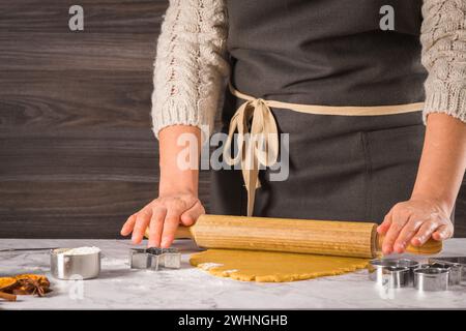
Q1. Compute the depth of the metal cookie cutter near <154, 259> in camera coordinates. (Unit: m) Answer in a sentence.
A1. Looking through the camera, the metal cookie cutter near <154, 259> is about 1.382 m away.

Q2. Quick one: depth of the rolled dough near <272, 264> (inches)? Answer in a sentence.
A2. In this image, the depth of the rolled dough near <272, 264> is roughly 55.4 in.

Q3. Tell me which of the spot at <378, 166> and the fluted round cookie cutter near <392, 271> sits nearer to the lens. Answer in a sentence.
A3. Out of the spot at <378, 166> and the fluted round cookie cutter near <392, 271>, closest to the camera is the fluted round cookie cutter near <392, 271>.

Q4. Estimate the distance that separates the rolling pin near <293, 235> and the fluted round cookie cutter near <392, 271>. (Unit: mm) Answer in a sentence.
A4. The distance of the rolling pin near <293, 235> from the fluted round cookie cutter near <392, 271> is about 202 mm.

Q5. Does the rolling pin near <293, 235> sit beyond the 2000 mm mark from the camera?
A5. no

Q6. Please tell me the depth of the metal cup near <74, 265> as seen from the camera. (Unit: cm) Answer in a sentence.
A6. Seen from the camera, the metal cup near <74, 265> lies at a depth of 132.4 cm.

